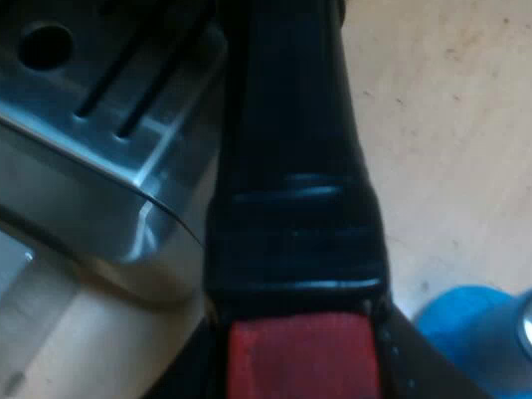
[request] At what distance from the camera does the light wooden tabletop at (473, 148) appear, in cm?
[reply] 26.1
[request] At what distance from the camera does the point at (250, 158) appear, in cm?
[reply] 9.9
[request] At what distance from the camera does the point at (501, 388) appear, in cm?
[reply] 18.4
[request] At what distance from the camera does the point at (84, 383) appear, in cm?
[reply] 22.3
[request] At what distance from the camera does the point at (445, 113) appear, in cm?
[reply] 26.7
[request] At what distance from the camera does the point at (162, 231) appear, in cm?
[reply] 18.9
